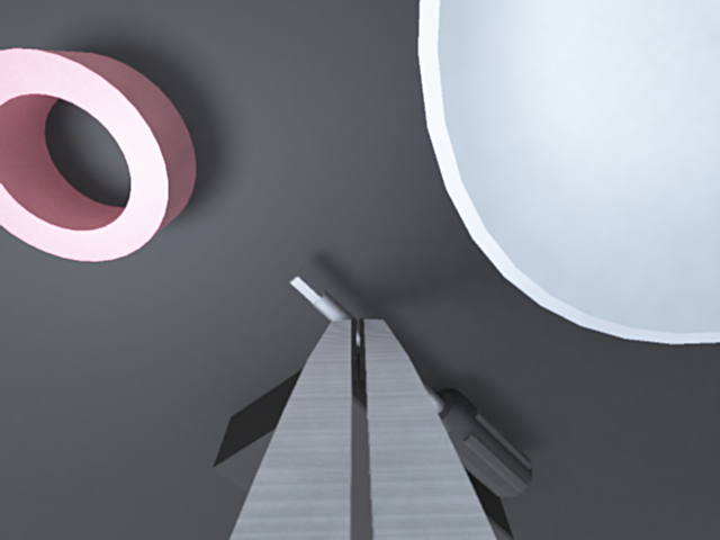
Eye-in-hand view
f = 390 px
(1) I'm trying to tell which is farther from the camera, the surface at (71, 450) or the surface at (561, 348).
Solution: The surface at (71, 450), I'd say.
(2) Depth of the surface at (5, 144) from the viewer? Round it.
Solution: Around 9 centimetres.
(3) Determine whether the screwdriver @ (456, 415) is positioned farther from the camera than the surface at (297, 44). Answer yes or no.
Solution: Yes.
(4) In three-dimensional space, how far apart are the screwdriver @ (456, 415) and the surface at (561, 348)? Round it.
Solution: About 5 centimetres.
